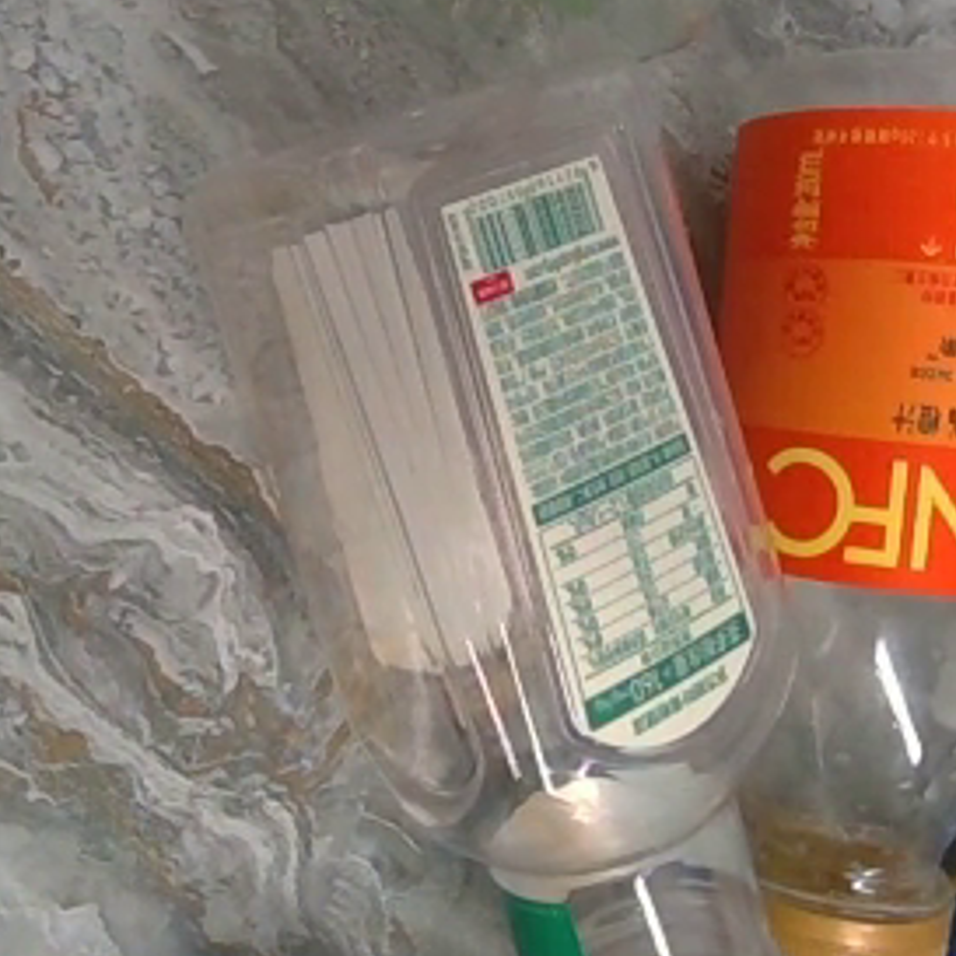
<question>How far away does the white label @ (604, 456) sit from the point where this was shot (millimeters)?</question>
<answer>178</answer>
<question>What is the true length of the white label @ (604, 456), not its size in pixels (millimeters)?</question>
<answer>77</answer>
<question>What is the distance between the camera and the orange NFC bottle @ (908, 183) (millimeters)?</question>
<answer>212</answer>
